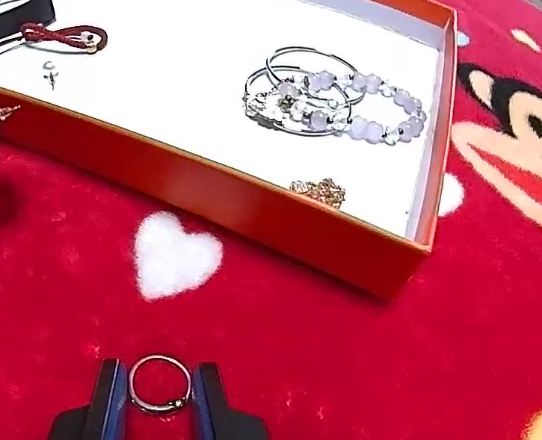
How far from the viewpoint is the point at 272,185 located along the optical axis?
4.96 inches

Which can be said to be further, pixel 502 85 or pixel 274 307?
pixel 502 85

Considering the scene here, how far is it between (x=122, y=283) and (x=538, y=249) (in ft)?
0.565

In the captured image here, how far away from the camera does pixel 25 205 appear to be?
14.5 cm

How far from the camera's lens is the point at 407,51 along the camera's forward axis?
24.7 cm

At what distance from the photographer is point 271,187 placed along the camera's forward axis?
4.95 inches

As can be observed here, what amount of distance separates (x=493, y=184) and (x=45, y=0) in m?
0.244

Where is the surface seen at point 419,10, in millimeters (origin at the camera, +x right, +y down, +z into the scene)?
(94, -122, 243)

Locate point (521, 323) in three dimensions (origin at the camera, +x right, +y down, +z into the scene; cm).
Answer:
(9.8, 3.6, 15.4)

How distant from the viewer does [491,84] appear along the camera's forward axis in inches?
10.08

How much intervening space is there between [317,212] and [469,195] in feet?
0.321

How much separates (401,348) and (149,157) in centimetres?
9.9

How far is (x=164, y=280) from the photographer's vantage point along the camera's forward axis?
0.451ft

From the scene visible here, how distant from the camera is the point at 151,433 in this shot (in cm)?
10.9

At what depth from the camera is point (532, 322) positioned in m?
0.156

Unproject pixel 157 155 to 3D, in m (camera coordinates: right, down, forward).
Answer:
(-0.034, -0.019, 0.134)

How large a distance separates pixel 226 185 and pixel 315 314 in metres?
0.048

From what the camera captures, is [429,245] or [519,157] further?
[519,157]

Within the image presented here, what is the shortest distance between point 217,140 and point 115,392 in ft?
0.356

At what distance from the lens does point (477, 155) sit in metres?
0.207

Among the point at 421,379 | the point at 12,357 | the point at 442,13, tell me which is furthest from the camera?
the point at 442,13

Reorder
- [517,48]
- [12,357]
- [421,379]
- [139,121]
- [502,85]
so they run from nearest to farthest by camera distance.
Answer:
[12,357]
[421,379]
[139,121]
[502,85]
[517,48]
